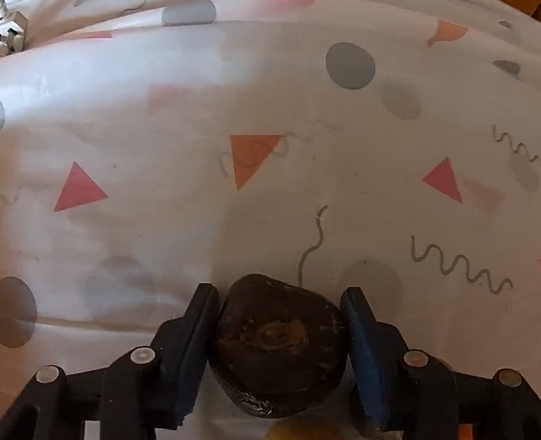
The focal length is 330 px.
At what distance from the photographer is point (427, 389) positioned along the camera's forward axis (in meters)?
0.064

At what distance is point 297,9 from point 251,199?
110 mm

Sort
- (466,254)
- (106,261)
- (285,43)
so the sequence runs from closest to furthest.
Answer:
(106,261) < (466,254) < (285,43)

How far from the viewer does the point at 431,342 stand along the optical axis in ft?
0.398

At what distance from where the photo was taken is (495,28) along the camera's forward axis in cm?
21.5

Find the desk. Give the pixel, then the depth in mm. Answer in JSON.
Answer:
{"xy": [173, 112], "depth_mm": 151}

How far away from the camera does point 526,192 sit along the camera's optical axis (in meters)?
0.160

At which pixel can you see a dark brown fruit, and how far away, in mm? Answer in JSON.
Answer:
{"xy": [278, 350], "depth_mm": 94}

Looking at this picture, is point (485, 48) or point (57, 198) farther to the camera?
point (485, 48)

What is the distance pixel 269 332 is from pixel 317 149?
0.294ft

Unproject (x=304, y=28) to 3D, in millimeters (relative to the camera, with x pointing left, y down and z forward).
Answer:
(-18, -106, 160)

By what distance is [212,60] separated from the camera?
156mm

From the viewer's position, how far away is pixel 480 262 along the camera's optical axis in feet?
0.454

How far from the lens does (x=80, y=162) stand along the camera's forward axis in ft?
0.439

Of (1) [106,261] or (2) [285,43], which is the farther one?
(2) [285,43]

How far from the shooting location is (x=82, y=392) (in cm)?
6.6

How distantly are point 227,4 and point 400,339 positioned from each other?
0.173 metres

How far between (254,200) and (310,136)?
0.144ft

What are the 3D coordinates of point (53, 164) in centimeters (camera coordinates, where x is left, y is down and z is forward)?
(10.4, -2.6, 13.2)
